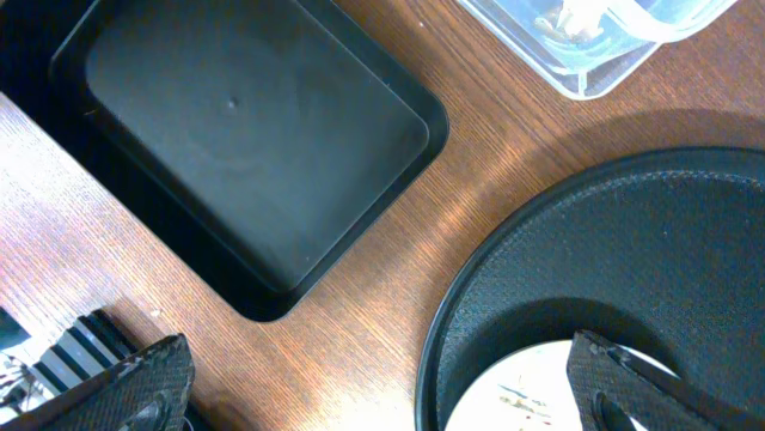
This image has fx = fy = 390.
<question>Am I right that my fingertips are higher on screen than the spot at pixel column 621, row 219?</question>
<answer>no</answer>
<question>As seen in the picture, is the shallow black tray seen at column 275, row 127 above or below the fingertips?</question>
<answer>above</answer>
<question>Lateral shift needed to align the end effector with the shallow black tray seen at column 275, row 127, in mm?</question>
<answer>78 mm to the left</answer>
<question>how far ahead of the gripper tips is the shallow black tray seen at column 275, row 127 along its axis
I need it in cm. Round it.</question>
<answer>21 cm</answer>
